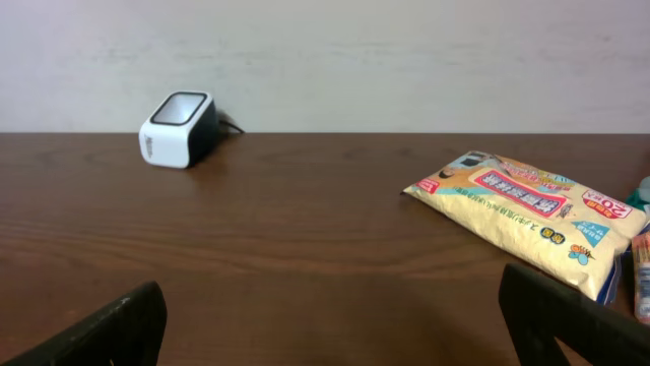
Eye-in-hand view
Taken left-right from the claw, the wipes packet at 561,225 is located 22.6 cm right.
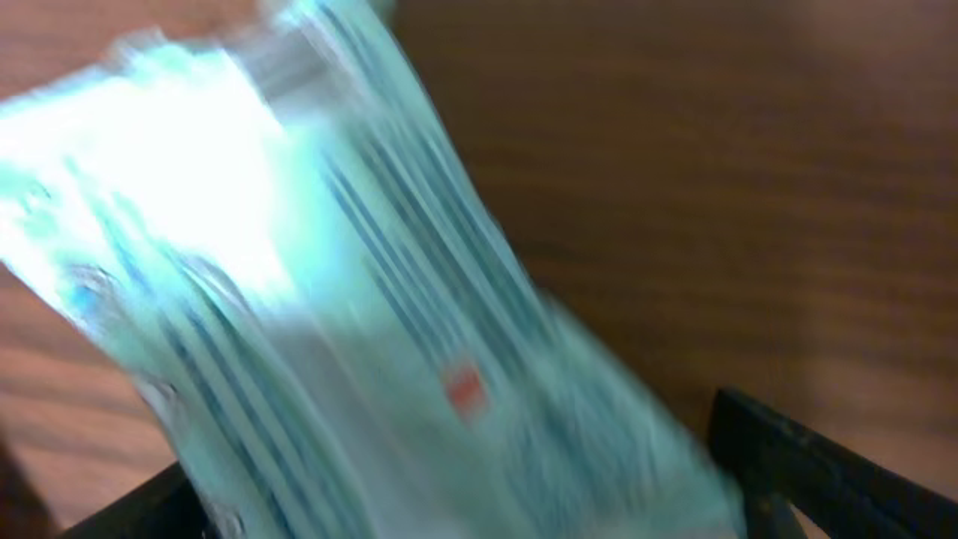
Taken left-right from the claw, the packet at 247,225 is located 3.9 cm left.
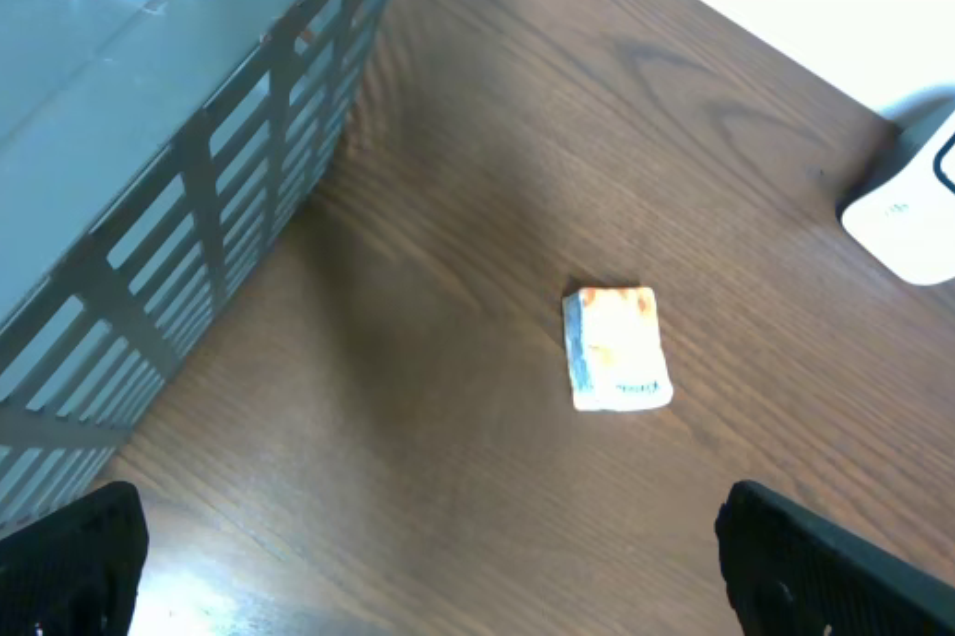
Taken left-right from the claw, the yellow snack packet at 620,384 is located 11.7 cm right.
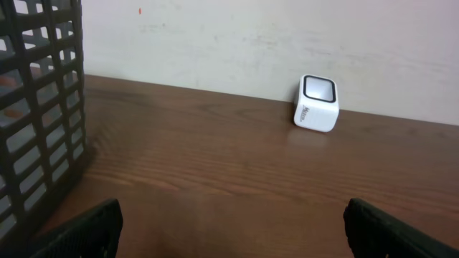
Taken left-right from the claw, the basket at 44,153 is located 17.1 cm left.
